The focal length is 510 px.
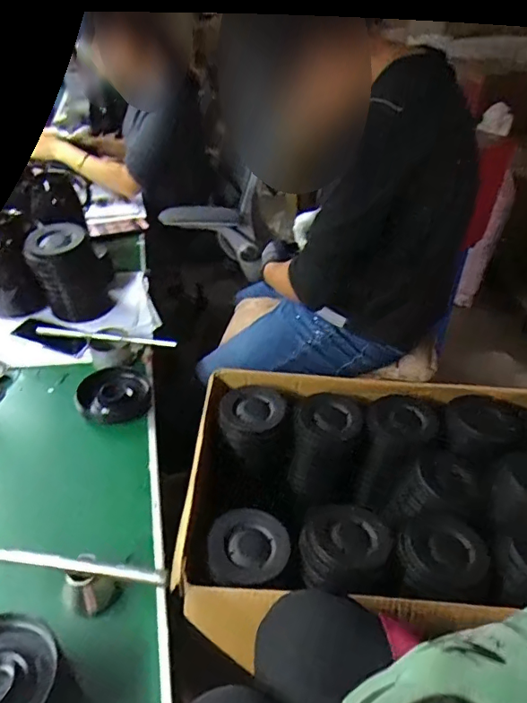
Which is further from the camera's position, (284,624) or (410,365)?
(410,365)

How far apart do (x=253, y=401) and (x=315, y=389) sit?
0.424ft

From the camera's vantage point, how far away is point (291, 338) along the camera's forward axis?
1.091 meters

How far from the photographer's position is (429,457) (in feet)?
2.631

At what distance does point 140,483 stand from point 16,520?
0.172 m

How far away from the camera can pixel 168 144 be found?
1.509 meters

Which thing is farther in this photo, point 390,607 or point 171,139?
point 171,139

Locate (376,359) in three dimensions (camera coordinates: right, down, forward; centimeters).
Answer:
(23.6, 1.6, 106.4)

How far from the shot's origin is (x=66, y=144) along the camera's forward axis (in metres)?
1.482

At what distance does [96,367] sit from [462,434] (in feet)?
2.131

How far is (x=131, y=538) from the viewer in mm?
692

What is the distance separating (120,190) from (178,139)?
242mm

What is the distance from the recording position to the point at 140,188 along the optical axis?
5.204 feet

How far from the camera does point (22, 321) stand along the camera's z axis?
105.7cm

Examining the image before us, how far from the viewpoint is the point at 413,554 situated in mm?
676

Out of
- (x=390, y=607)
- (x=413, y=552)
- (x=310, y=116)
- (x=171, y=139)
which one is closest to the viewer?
(x=390, y=607)

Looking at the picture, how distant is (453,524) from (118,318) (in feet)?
2.470

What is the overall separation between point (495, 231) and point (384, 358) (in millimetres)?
513

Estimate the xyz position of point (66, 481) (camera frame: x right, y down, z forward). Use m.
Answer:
(-0.293, 0.193, 0.762)

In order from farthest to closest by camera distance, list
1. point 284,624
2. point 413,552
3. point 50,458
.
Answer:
point 50,458 → point 413,552 → point 284,624

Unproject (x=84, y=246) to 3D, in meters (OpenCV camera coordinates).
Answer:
(-0.359, -0.212, 1.028)

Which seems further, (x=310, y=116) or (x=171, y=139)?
(x=171, y=139)

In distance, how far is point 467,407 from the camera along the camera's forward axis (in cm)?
89.3
